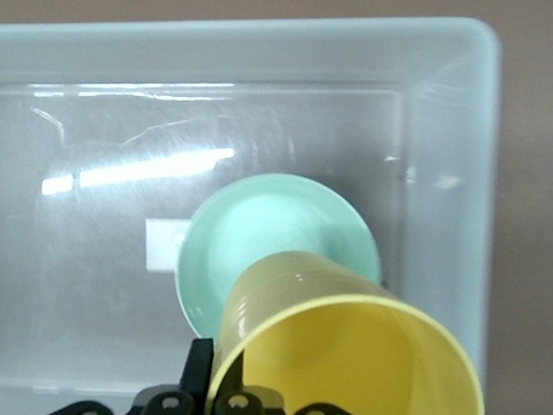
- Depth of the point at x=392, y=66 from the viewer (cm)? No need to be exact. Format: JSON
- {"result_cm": 28}
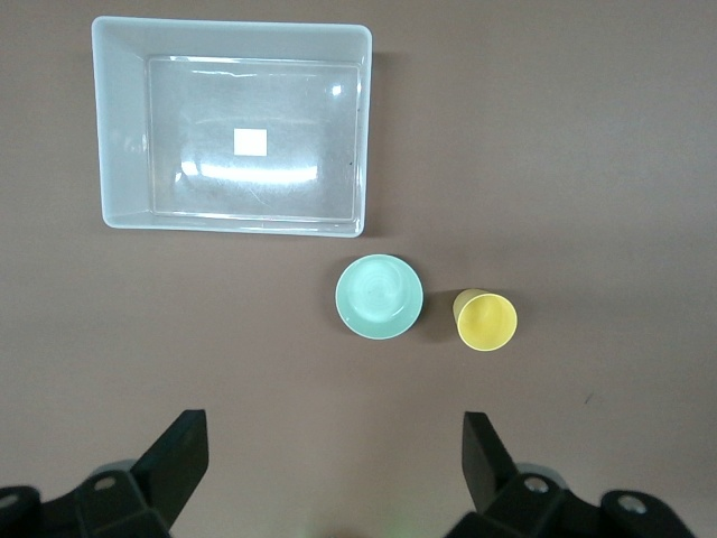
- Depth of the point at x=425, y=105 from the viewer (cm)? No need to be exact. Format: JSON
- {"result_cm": 59}
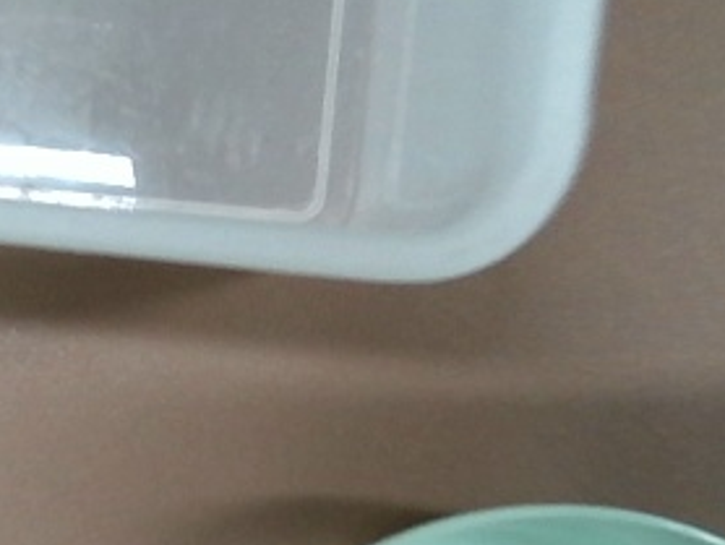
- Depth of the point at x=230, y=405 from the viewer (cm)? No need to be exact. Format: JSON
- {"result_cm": 19}
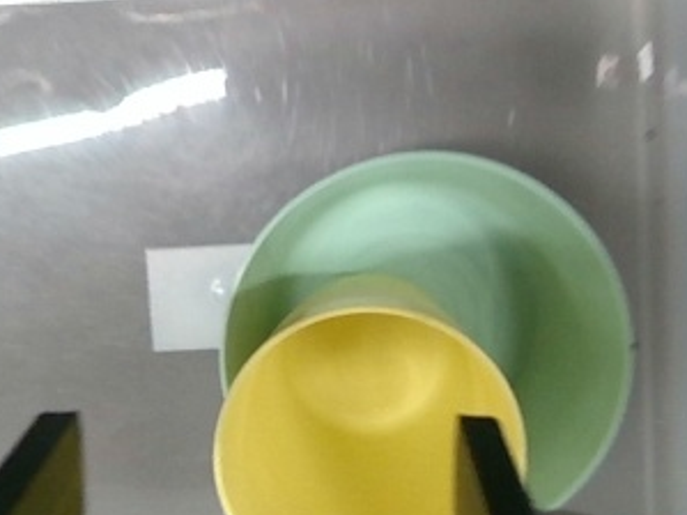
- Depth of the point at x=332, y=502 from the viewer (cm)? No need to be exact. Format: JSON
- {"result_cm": 27}
